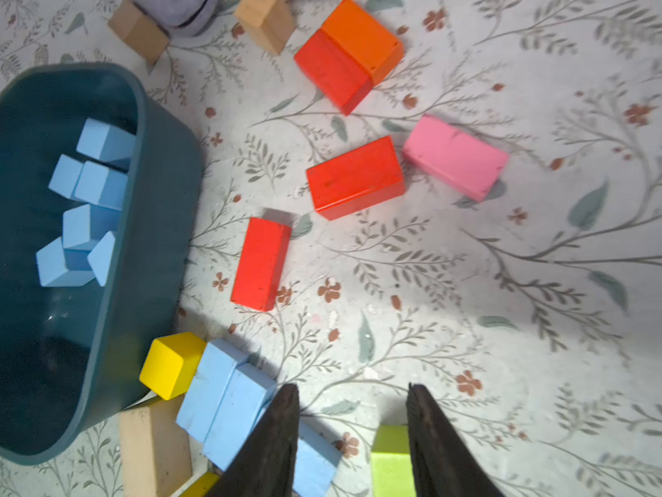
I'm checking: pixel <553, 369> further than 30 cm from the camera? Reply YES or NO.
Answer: NO.
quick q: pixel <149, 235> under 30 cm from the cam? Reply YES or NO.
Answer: YES.
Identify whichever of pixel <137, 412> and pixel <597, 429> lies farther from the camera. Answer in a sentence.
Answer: Ranking pixel <137, 412> and pixel <597, 429> by depth, the farther comes out as pixel <137, 412>.
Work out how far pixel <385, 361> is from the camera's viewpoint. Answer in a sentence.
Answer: The z-distance from the camera to pixel <385, 361> is 18.5 cm.
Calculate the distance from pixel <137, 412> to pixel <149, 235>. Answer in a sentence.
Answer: The direct distance between pixel <137, 412> and pixel <149, 235> works out to 11.7 cm.
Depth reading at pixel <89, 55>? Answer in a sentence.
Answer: Seen from the camera, pixel <89, 55> lies at a depth of 32.0 cm.
